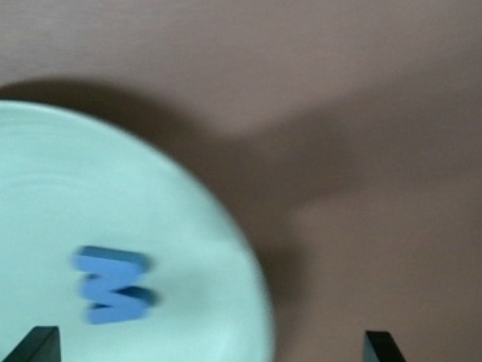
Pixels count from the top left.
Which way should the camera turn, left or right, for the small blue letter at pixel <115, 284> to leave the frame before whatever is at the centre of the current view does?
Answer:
right
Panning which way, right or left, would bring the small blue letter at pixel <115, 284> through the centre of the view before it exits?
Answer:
left
